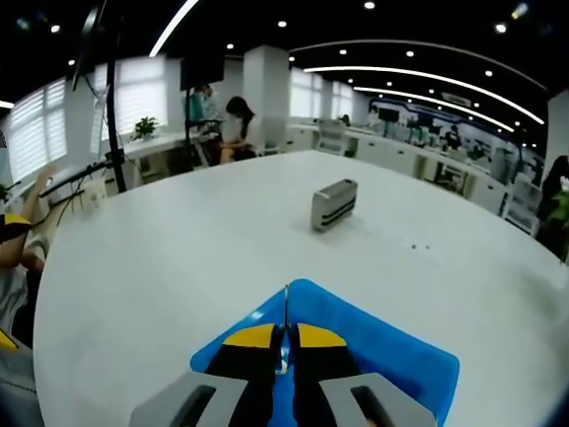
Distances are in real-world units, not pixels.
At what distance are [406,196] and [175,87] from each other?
14.659 feet

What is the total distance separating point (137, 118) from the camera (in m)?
2.962

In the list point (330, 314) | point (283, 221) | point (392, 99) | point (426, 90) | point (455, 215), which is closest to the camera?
point (330, 314)

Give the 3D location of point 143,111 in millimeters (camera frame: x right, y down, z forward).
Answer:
(-2689, -2003, 2992)

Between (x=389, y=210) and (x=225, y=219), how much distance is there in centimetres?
36.2

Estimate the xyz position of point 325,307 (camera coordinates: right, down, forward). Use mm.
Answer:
(36, 80, 164)

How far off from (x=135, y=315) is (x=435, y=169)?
15.923 feet

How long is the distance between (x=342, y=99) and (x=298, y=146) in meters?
3.561

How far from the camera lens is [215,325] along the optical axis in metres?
0.181

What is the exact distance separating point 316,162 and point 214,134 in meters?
1.660

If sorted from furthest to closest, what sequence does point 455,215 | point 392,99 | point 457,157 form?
point 392,99
point 457,157
point 455,215

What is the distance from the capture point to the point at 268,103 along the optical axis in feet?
12.231

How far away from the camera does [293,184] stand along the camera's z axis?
21.94 inches

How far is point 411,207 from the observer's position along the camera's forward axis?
0.471 metres

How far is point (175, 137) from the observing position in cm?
199.7

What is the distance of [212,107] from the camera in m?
1.698

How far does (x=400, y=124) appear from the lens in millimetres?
4300

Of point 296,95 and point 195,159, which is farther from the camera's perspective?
point 296,95

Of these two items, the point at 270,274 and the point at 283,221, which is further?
the point at 283,221

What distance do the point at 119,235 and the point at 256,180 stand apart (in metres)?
0.382

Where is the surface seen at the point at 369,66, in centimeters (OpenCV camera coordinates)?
(191.4, -337.3, 359.3)

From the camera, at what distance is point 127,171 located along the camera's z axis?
154.9 centimetres
